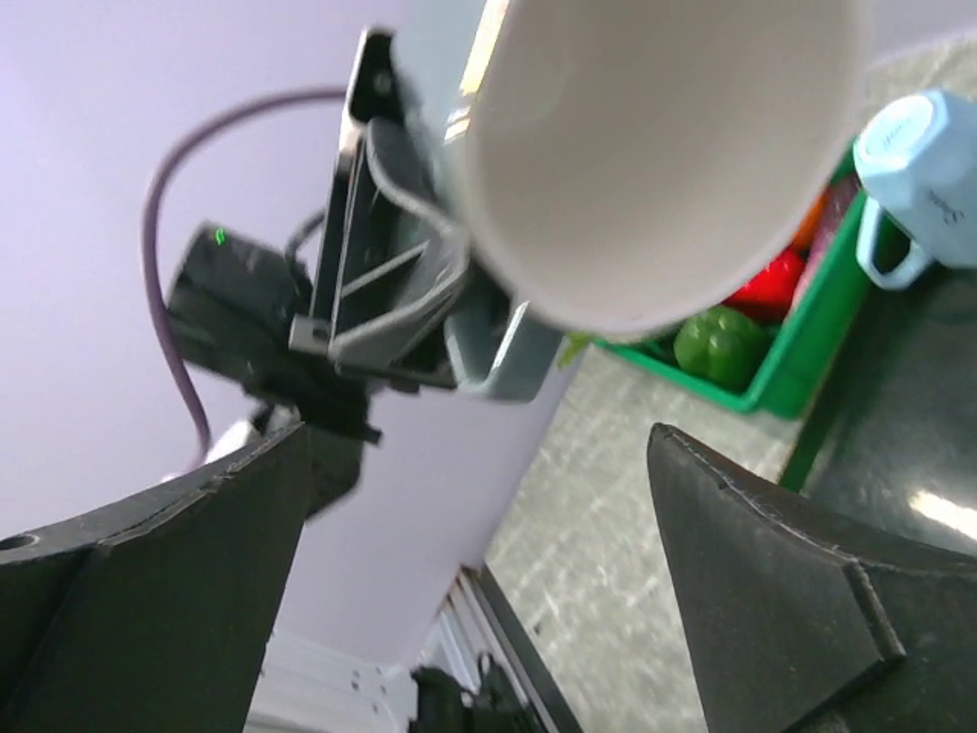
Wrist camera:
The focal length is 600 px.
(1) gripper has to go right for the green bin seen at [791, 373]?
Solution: yep
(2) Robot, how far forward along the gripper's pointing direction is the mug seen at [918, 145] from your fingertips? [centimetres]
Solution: 26
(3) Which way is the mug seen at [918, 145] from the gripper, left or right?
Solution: right
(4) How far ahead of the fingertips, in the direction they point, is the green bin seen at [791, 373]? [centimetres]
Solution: 22
